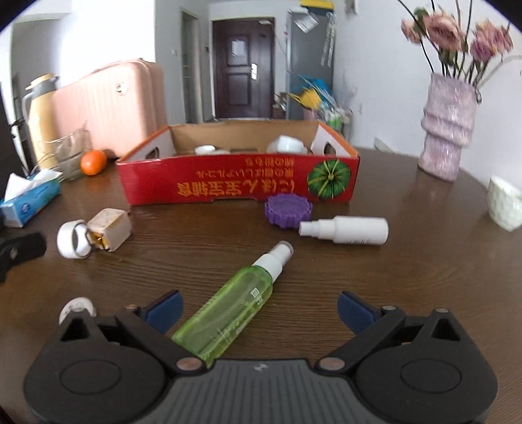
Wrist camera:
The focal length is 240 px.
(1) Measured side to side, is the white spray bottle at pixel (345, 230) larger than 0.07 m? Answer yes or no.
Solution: no
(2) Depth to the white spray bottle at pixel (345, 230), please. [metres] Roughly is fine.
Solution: 0.24
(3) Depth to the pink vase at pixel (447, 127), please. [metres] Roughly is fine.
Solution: 0.37
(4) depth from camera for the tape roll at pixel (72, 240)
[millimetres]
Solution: 207
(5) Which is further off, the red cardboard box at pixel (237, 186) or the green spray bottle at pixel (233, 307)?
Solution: red cardboard box
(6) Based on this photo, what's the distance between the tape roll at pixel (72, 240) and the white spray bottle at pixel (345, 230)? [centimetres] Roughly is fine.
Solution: 29
